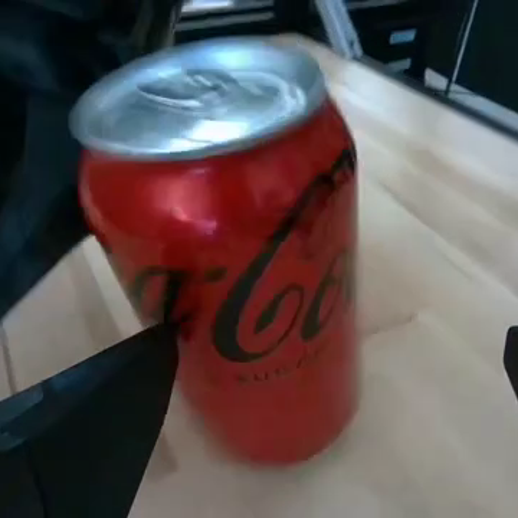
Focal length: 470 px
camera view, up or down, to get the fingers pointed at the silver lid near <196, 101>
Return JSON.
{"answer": "up"}
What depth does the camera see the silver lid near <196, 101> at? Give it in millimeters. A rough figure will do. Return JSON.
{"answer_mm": 98}
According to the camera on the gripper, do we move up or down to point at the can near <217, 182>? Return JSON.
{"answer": "up"}
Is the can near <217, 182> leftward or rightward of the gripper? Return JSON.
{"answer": "left"}
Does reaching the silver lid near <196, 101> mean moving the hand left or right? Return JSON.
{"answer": "left"}
